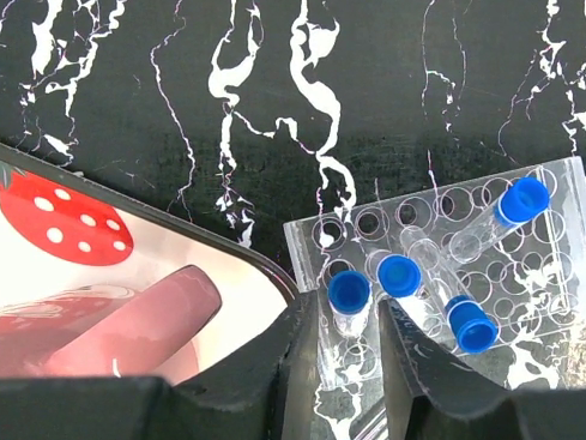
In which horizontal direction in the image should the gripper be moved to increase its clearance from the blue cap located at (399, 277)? Left.
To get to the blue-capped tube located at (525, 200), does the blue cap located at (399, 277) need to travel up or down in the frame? Up.
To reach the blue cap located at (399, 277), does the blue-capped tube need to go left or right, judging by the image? Left.
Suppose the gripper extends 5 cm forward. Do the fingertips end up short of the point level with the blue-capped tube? No.
